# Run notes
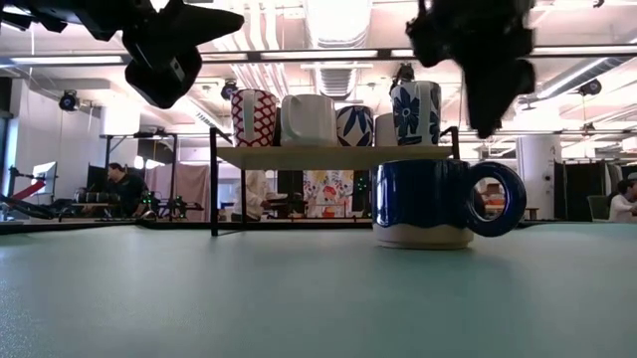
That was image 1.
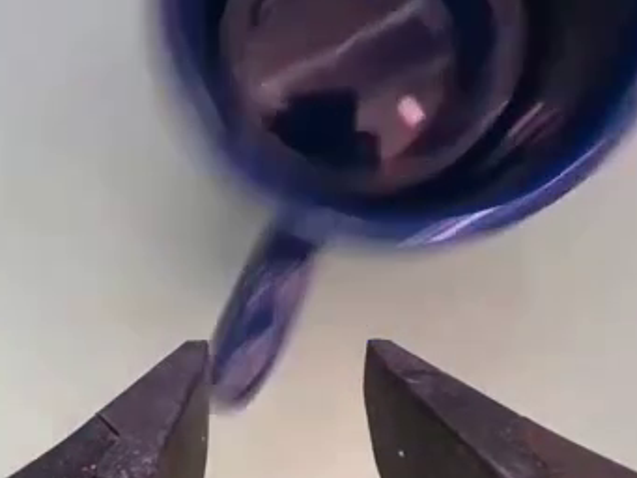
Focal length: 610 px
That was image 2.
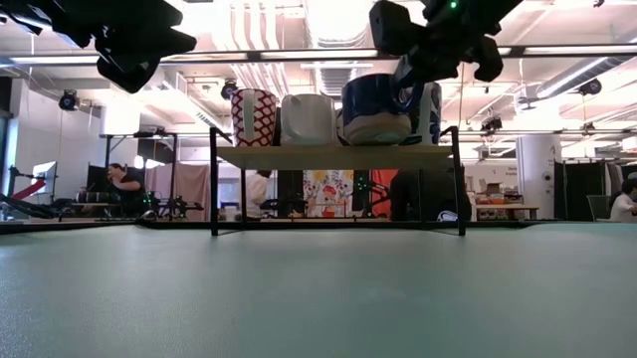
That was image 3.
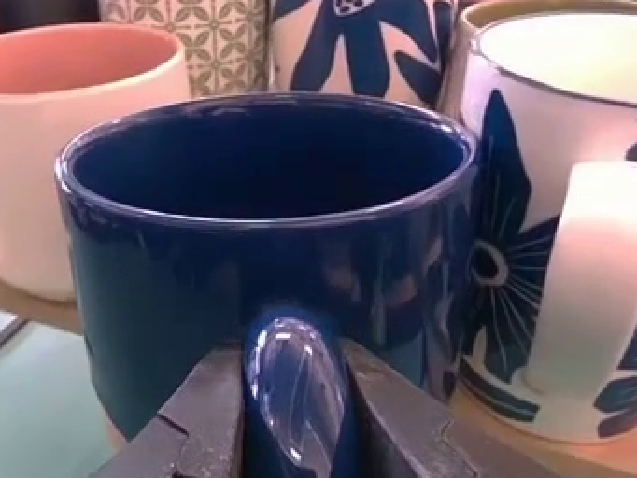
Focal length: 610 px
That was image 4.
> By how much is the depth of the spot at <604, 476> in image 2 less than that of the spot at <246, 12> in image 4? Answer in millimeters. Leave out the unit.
206
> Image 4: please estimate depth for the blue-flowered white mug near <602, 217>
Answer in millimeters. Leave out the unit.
134
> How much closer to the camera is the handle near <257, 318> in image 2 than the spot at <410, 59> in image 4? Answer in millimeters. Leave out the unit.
108
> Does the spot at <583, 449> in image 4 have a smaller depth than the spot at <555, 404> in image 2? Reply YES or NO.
YES
